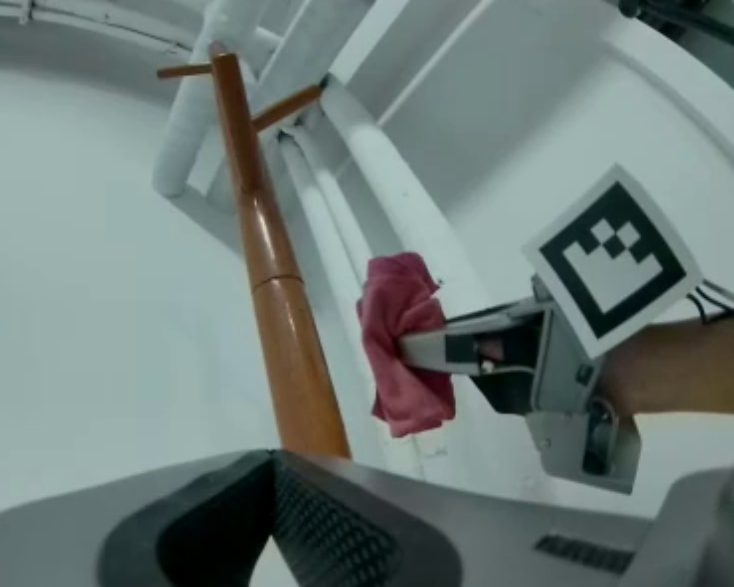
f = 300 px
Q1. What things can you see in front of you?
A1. I can see a wooden stand with pegs, a cloth held in another gripper with a square marker on it, a person's arm, and some pipes.

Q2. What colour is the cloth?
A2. The cloth is a pinkish red.

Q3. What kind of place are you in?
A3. I'm indoors, next to plain white walls with white pipes running along them.

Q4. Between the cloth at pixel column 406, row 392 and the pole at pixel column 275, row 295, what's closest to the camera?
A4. the pole

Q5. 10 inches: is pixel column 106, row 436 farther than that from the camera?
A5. yes

